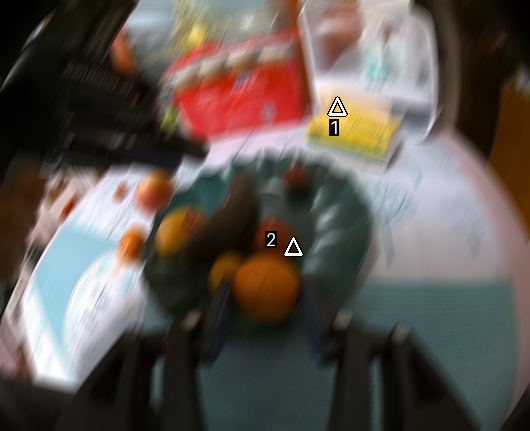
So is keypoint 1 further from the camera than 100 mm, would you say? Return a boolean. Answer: True
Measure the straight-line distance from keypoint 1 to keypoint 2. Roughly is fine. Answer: 231 mm
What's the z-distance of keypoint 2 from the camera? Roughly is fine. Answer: 167 mm
